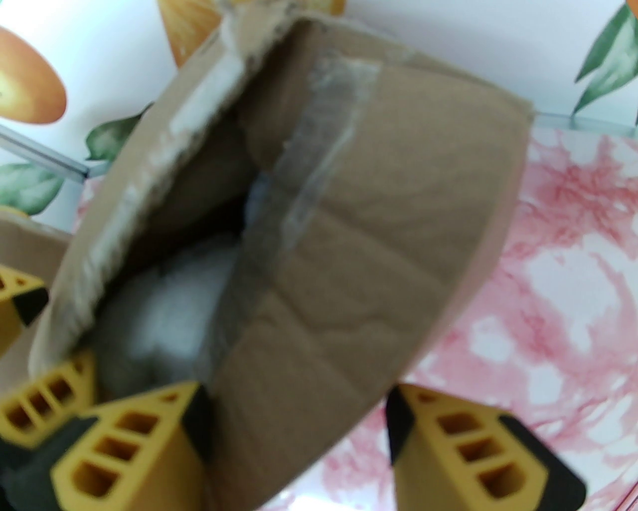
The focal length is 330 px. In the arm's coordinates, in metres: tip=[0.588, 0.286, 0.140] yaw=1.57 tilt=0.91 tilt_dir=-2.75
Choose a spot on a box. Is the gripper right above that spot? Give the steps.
Box: pixel (364, 267)
Spot straight below the gripper: (306, 404)
Error right in the picture ≈ 0.026 m
Error up in the picture ≈ 0.034 m
Picture right, in the arm's axes = (cos(yaw), sin(yaw)) = (cos(1.57), sin(1.57)) = (0.001, 1.000)
Picture up, in the arm's axes = (-sin(yaw), cos(yaw)) = (-1.000, 0.001)
Move = error right * picture right + error up * picture up = 0.026 * (0.001, 1.000) + 0.034 * (-1.000, 0.001) = (-0.034, 0.026) m
Goal = tip + move = (0.588, 0.286) + (-0.034, 0.026) = (0.554, 0.312) m
Length of the move = sqrt((-0.034)^2 + 0.026^2) = 0.043 m
Lined up (within 0.02 m)? 0.043 >= 0.02, so no
